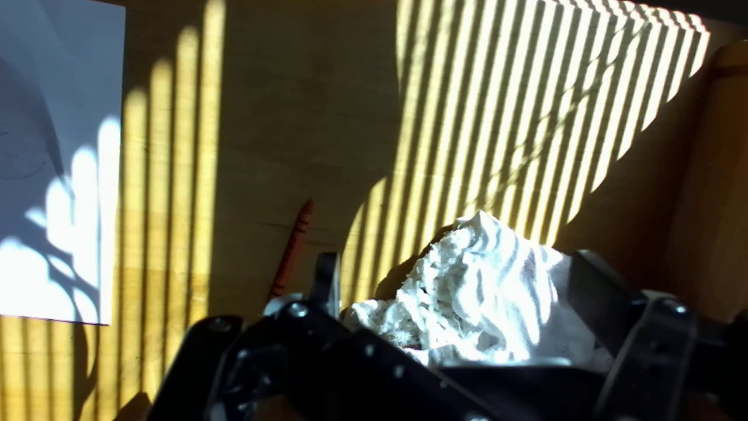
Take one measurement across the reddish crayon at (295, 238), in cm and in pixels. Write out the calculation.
Actual size ≈ 7.8 cm
Endpoints: (274, 297), (310, 199)
Apparent size = √((310 - 274)² + (297 - 199)²) = 104 px
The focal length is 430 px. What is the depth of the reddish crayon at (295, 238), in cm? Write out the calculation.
Distance = focal length × actual size / apparent size = 430 × 7.8 / 104 = 32.2 cm
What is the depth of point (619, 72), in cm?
33.0
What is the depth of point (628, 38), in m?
0.33
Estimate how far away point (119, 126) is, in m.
0.29
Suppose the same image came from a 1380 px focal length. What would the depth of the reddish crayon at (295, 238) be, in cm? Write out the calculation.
Distance = focal length × actual size / apparent size = 1380 × 7.8 / 104 = 103.5 cm
